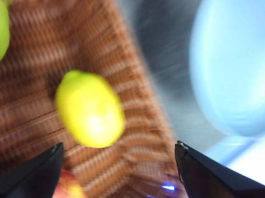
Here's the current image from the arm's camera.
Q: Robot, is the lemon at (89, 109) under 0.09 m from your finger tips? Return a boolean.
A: true
